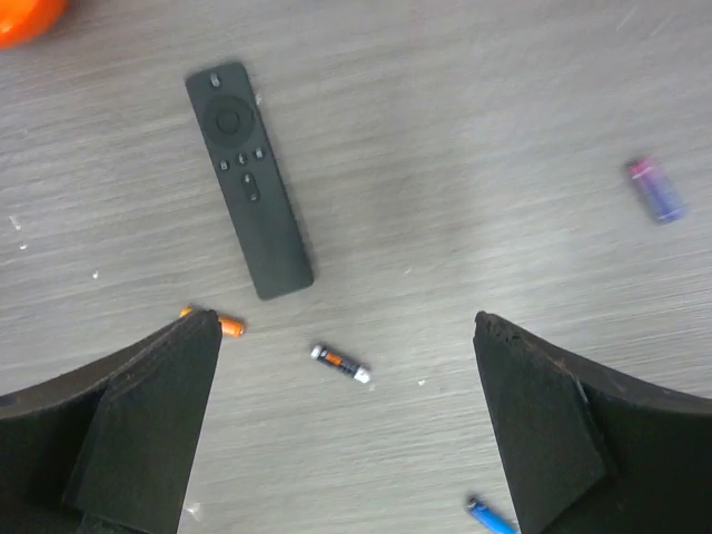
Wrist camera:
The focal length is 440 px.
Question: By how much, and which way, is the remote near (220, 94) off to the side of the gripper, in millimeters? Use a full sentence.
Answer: The off-center distance of the remote near (220, 94) from the gripper centerline is 80 mm to the left.

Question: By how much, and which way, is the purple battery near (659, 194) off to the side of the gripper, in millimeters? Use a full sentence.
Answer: The off-center distance of the purple battery near (659, 194) from the gripper centerline is 190 mm to the right.

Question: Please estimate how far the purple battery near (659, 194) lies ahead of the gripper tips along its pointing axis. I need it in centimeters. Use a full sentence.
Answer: The forward distance from the fingertips along the tool axis to the purple battery near (659, 194) is 12.2 cm.

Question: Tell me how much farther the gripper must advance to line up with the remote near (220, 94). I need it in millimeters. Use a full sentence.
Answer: In the gripper's forward direction, the gap from the tips to the remote near (220, 94) measures 177 mm.

